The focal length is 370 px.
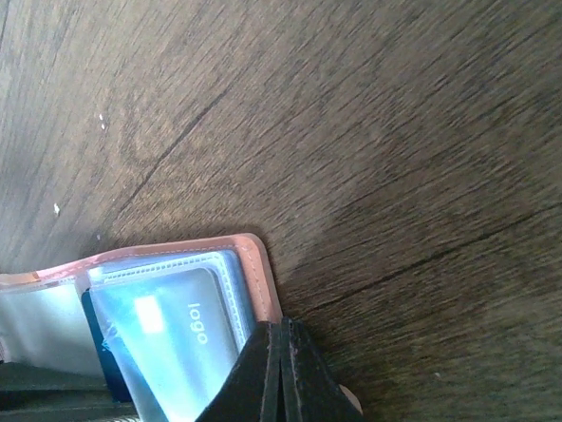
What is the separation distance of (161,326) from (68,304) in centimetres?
6.4

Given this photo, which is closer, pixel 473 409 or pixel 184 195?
pixel 473 409

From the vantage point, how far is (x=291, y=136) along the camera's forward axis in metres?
0.084

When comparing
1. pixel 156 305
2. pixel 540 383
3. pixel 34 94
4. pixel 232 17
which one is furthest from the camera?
pixel 34 94

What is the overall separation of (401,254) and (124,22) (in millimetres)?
103

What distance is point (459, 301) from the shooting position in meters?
0.071

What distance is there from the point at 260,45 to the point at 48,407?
13.4cm

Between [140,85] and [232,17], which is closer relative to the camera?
[232,17]

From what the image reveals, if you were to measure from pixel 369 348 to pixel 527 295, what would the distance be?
1.37 inches

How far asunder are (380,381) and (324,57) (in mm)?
72

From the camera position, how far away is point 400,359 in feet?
0.265

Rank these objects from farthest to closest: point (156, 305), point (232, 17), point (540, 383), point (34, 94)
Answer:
1. point (34, 94)
2. point (156, 305)
3. point (232, 17)
4. point (540, 383)

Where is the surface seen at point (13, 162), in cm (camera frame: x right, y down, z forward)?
(-13.6, -2.5, 18.4)

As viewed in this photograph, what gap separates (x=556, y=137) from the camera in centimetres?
5.7

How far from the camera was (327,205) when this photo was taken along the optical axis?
8.3cm

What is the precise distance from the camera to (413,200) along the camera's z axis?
2.81 inches

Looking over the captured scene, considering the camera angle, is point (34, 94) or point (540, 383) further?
point (34, 94)

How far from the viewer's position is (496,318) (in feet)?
0.222

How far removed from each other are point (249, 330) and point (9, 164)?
0.170 m

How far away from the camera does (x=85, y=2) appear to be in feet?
0.389

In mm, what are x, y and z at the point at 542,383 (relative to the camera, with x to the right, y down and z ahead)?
(46, 30, 66)

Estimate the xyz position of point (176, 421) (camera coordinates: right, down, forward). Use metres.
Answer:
(-0.034, 0.067, 0.117)

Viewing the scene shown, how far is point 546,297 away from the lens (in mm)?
62
